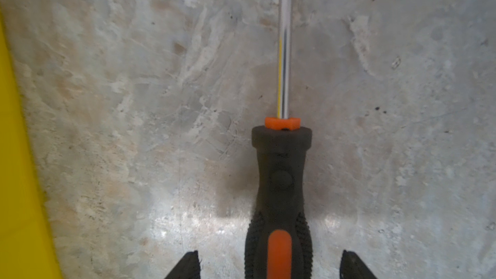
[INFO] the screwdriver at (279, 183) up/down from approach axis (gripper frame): 2.8 cm up
